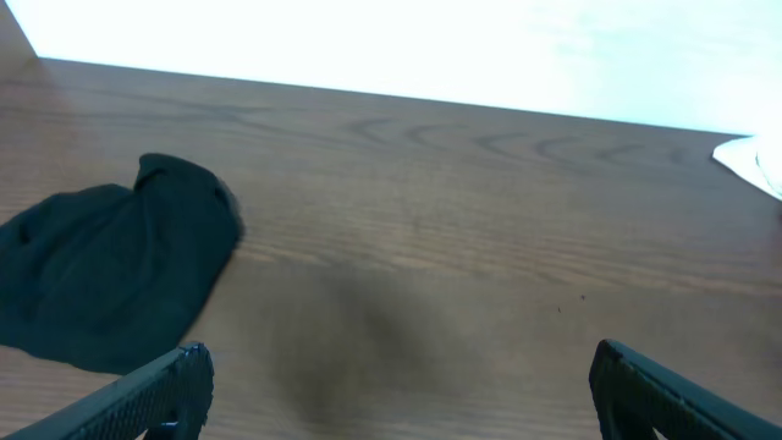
### Robot, how far are your fingertips from the black fabric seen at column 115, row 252?
Approximately 15 in

